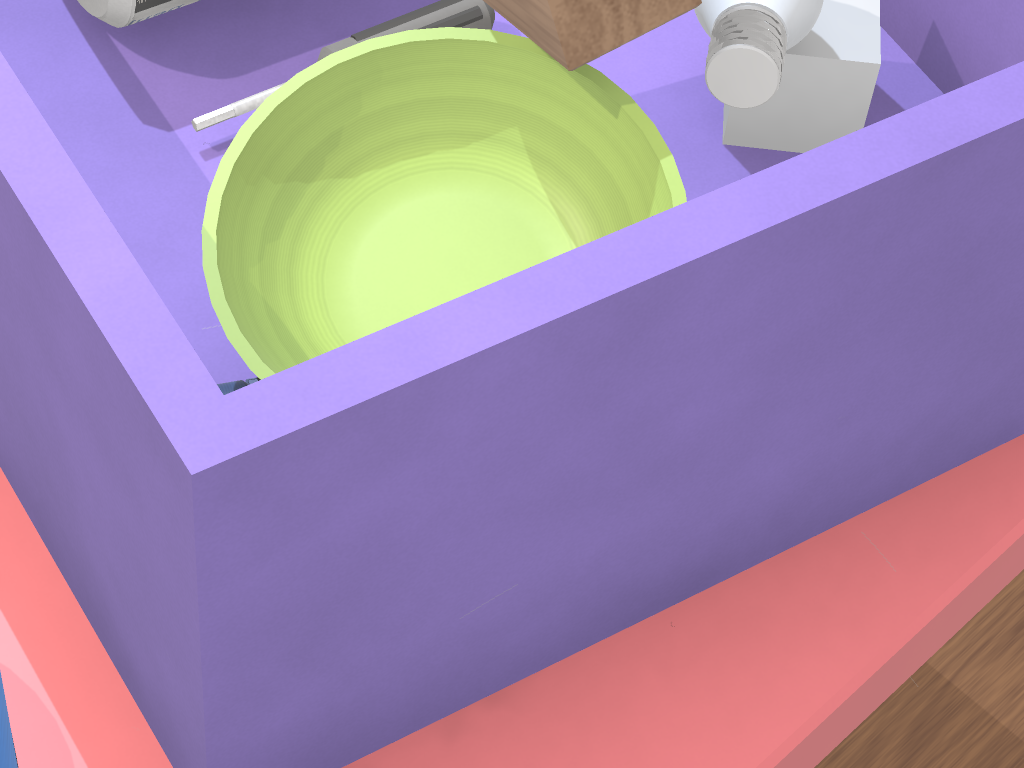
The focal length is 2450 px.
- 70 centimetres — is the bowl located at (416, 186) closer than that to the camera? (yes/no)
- Yes
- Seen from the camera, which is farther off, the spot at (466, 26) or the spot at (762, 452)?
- The spot at (466, 26)
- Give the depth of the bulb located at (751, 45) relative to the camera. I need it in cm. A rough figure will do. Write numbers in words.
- Fifty-two centimetres
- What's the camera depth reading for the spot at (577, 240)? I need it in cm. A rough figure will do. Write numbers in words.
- Fifty-three centimetres
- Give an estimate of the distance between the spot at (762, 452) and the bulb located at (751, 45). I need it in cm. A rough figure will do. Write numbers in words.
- Ten centimetres
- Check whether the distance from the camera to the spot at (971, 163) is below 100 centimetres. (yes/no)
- Yes
